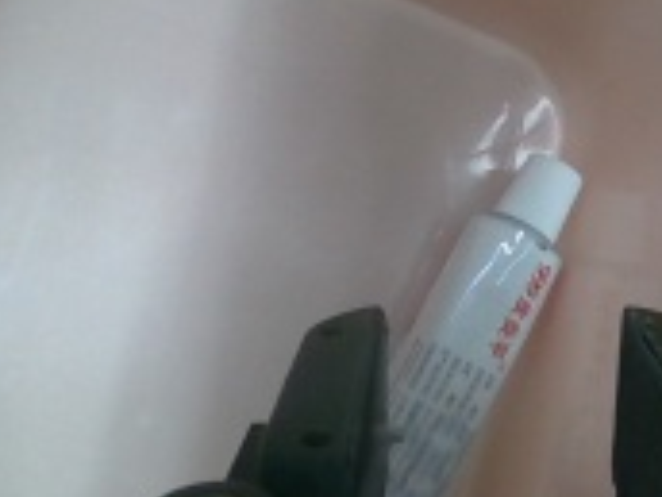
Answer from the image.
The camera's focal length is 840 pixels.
I'd like to know the distance between the white tube at (494, 287) and the spot at (579, 148). In cm, please.
Answer: My estimate is 4.2 centimeters.
What's the distance to the white tube at (494, 287) from the camera position? In cm, please.
Answer: 17.6 centimeters from the camera.
how far is it the spot at (486, 71) to the spot at (313, 75)
In cm, please.
Answer: Straight line: 4.1 centimeters.
Report the depth value at the spot at (448, 233). In cm, please.
Answer: It's about 19.0 centimeters away.
